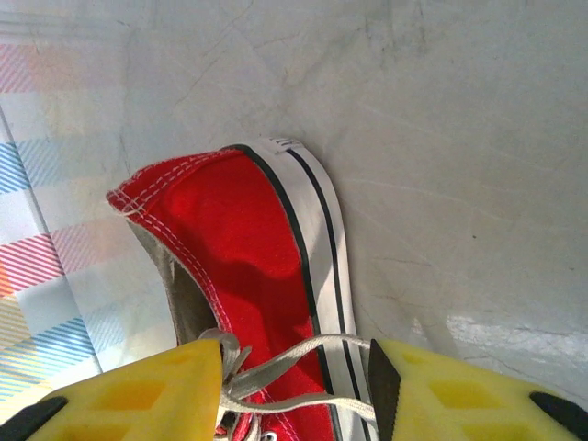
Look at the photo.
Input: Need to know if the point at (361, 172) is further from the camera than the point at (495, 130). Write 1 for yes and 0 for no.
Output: 1
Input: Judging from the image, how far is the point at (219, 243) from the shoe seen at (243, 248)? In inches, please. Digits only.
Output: 0.4
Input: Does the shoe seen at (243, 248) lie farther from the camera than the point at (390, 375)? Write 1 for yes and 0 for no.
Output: 1
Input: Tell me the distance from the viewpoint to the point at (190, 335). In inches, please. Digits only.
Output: 5.9
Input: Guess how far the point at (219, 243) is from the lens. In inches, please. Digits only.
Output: 5.1
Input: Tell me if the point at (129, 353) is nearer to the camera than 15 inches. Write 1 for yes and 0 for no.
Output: 0
